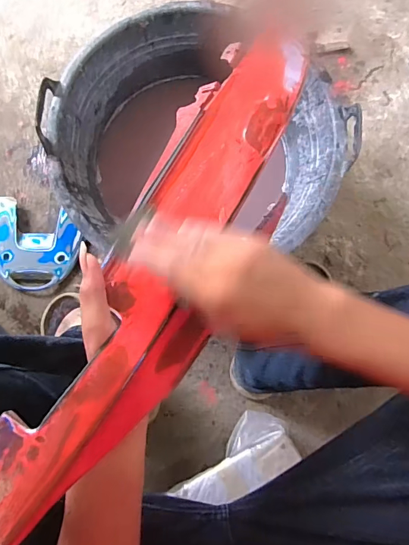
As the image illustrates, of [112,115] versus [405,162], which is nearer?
[112,115]

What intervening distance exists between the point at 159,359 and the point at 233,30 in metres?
0.63

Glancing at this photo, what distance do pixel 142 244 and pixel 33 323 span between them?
18.84 inches

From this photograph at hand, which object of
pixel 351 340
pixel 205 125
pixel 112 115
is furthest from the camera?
pixel 112 115

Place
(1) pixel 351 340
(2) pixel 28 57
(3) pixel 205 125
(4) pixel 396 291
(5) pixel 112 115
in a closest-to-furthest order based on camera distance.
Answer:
1. (1) pixel 351 340
2. (3) pixel 205 125
3. (4) pixel 396 291
4. (5) pixel 112 115
5. (2) pixel 28 57

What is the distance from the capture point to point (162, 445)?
28.33 inches

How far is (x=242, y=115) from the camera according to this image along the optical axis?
434mm

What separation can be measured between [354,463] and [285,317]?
19.1 cm

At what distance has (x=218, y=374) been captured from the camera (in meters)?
0.74

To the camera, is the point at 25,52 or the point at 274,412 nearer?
the point at 274,412

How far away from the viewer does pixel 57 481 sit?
287 millimetres

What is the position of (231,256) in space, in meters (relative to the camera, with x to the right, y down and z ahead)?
(0.020, -0.013, 0.317)

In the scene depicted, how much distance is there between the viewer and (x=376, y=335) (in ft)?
1.03

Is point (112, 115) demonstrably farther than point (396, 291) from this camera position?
Yes

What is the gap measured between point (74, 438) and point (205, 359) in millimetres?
470

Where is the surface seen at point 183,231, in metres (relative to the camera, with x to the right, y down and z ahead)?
(-0.019, -0.037, 0.350)

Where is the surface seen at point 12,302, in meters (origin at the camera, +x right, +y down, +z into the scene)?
(-0.359, 0.055, 0.729)

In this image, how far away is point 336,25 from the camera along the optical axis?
89.1 centimetres

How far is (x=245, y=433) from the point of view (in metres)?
0.66

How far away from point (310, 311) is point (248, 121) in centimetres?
22.8

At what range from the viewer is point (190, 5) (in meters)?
0.65

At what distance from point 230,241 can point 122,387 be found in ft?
0.47

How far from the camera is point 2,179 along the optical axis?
766 millimetres
